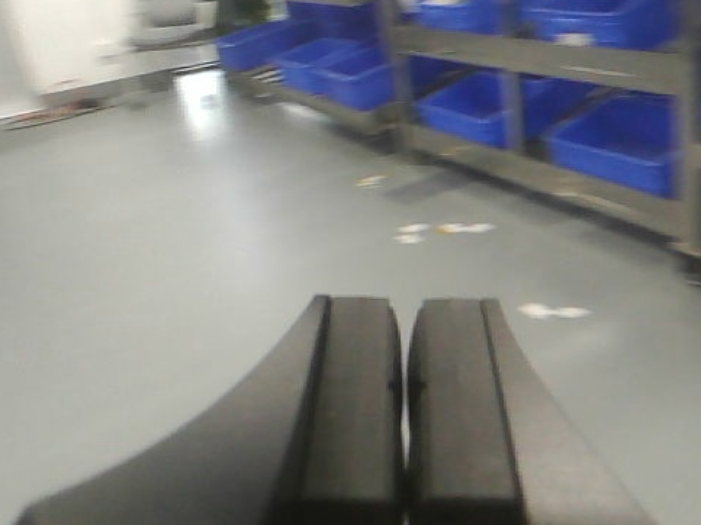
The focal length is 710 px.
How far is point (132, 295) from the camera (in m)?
2.16
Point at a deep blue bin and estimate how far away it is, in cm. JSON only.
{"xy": [302, 64], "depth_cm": 310.8}
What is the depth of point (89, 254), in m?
2.47
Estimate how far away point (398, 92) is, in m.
2.74
